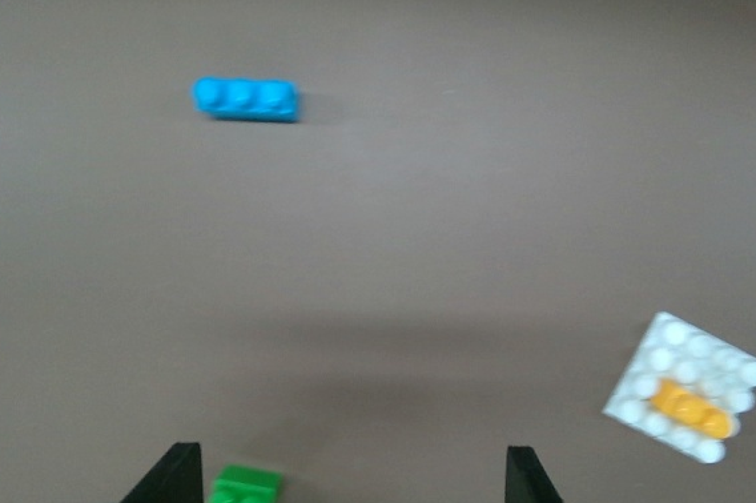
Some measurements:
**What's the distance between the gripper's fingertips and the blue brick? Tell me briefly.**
433 mm in a straight line.

